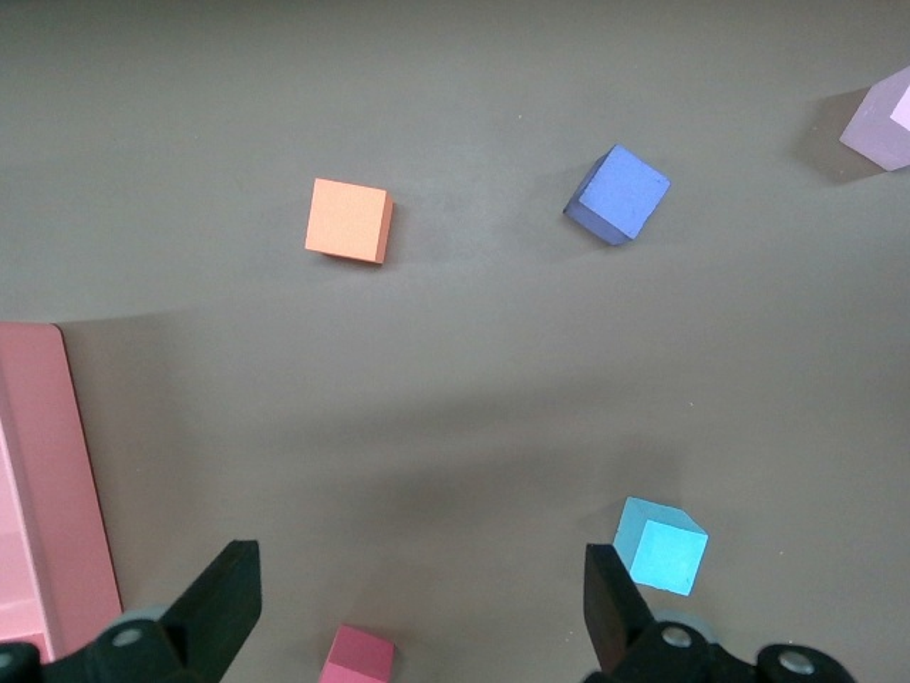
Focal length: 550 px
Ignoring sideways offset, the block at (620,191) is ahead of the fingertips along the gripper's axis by 0.31 m.
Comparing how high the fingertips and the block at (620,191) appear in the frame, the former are lower.
